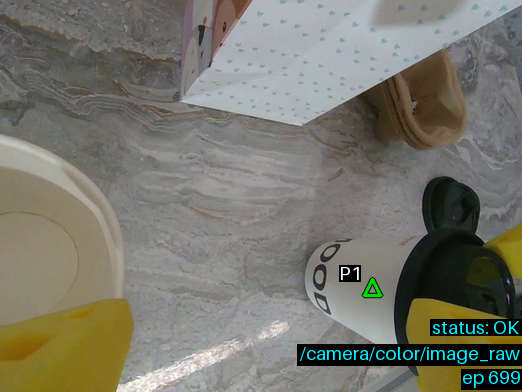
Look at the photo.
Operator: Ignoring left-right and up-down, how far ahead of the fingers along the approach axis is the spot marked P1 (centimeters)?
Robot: Looks like 8 cm.
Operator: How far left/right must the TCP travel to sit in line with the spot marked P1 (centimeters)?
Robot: Just about 6 cm to the right.
